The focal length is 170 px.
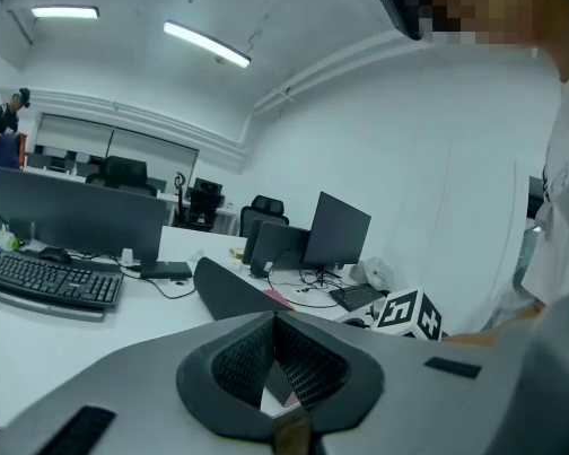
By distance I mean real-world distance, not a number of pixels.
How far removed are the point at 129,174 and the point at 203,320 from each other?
1.137 metres

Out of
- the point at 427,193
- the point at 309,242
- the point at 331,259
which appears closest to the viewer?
the point at 309,242

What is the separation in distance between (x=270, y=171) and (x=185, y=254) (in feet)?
7.736

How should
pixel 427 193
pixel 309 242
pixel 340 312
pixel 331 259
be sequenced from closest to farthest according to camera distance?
pixel 340 312
pixel 309 242
pixel 331 259
pixel 427 193

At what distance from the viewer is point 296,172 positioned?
7.509ft

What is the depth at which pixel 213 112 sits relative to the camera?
2.695m

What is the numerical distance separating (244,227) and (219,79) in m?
3.084

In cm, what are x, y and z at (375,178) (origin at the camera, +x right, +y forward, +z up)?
(82.6, 142.7, 43.9)

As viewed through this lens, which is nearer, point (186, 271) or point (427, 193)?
point (186, 271)

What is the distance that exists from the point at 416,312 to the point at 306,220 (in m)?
1.867

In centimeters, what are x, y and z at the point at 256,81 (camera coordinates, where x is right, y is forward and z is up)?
(-47.5, 256.6, 270.9)

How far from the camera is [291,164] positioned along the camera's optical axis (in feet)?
7.885

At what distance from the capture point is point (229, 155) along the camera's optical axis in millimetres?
3395

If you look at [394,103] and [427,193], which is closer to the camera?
[427,193]

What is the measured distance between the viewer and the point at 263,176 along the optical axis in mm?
2957

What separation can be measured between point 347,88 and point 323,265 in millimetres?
2222

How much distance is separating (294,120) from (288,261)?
8.353 feet

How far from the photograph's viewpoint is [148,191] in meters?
0.979

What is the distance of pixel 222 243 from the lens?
1.104 metres

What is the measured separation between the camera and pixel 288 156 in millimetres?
2489

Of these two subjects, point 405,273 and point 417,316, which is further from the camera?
point 405,273

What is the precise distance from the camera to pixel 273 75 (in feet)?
7.718

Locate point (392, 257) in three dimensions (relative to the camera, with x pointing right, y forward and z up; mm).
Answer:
(845, 1212, -236)
